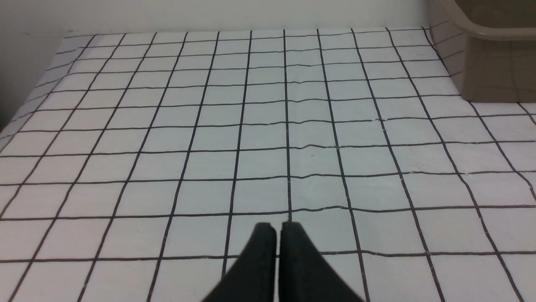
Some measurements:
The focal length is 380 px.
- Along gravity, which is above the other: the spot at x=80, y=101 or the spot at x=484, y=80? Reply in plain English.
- It's the spot at x=484, y=80.
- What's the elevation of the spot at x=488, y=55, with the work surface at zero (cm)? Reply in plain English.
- Its height is 6.2 cm.
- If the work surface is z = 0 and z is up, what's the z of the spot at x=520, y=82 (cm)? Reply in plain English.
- It's 3.0 cm up.
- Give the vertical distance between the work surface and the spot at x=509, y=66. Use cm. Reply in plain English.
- It's 5.1 cm up.
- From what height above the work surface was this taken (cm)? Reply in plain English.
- It's 24.1 cm up.
